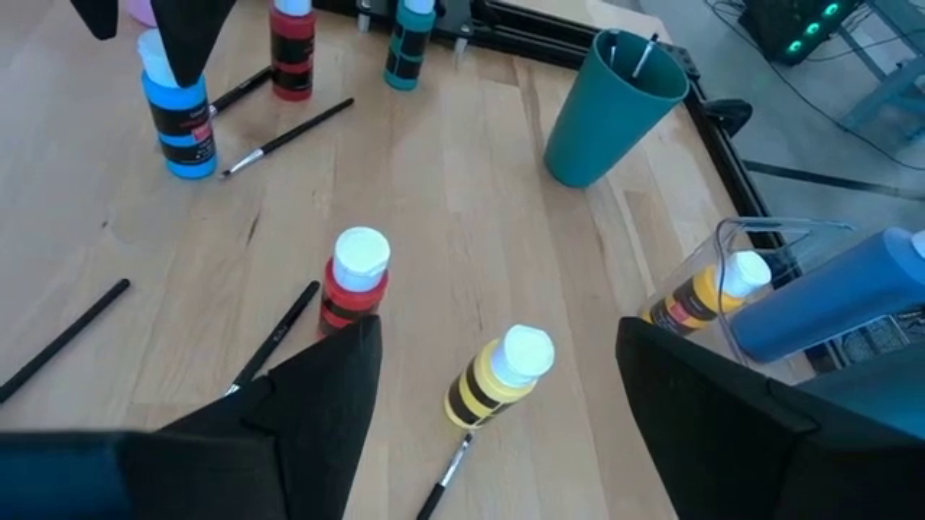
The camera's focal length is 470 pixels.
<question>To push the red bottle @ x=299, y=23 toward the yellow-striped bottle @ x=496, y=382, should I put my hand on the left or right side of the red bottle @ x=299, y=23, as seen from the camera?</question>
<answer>left</answer>
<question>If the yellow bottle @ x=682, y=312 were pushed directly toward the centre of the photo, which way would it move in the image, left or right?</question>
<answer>left</answer>
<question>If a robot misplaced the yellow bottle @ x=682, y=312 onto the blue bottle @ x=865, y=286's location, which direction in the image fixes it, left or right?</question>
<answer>left</answer>
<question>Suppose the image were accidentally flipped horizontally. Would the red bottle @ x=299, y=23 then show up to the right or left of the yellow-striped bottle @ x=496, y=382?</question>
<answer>right</answer>
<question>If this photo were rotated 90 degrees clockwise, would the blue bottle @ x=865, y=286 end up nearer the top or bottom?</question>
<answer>bottom</answer>
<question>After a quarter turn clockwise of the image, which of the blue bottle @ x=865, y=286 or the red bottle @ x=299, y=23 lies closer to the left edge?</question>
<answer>the blue bottle</answer>
